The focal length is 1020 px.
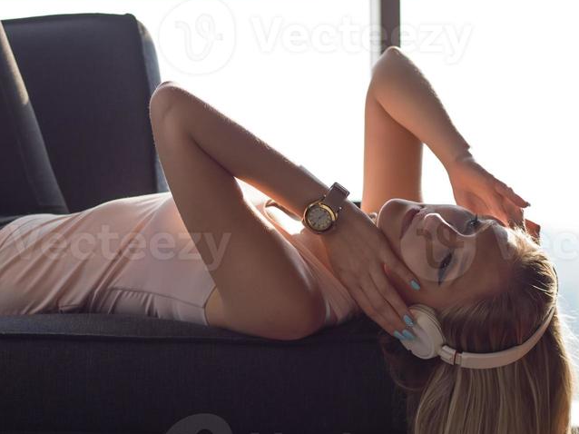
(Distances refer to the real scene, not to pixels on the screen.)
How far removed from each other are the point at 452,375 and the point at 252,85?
1643mm

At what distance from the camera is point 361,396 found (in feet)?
4.82

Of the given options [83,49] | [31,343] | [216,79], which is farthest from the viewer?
[216,79]

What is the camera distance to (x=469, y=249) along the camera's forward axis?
146 centimetres

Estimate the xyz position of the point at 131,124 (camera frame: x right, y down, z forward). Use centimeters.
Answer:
(-35, -20, 225)

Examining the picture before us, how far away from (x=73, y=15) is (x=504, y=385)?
1.36 meters

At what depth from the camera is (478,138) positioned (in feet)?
9.77

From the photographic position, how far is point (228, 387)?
56.7 inches

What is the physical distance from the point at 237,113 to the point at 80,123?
797mm

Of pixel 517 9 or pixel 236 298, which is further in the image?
pixel 517 9

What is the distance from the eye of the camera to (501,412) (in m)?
1.46

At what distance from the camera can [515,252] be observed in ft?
4.86

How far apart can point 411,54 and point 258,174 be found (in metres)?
1.51

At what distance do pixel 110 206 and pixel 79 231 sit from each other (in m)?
0.07

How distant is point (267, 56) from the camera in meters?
2.95

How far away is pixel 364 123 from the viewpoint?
1.90m

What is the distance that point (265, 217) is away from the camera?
1611 mm

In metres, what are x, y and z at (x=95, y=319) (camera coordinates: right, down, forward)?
(-0.30, 0.16, 1.55)

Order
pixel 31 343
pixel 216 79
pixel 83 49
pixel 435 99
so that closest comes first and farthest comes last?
pixel 31 343, pixel 435 99, pixel 83 49, pixel 216 79

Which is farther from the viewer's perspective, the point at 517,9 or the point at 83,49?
the point at 517,9

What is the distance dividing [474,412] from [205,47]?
5.58 feet

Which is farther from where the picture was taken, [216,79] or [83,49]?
[216,79]

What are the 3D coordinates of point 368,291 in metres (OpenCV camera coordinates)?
(0.11, 0.11, 1.46)
